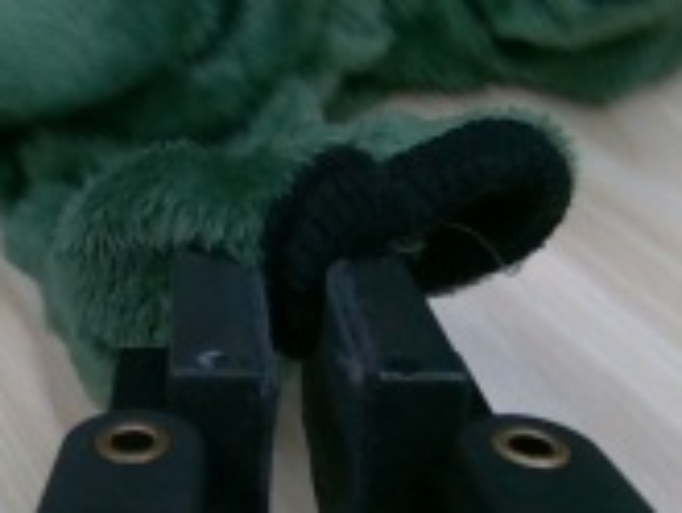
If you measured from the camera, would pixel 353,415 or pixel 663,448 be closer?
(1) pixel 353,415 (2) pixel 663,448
1
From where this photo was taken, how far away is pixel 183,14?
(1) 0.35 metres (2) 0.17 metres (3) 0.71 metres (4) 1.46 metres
2
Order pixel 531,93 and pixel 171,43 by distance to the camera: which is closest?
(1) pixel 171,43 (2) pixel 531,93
1
